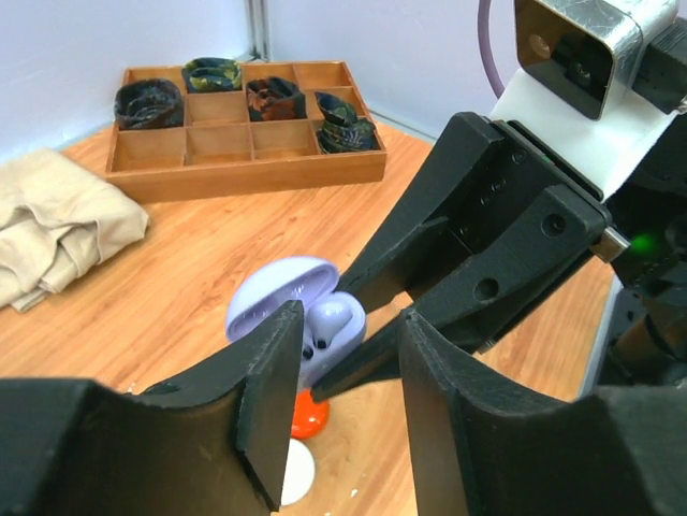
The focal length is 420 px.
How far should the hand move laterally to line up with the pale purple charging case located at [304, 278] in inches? left: 0.6
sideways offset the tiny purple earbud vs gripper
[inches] left: 0.3
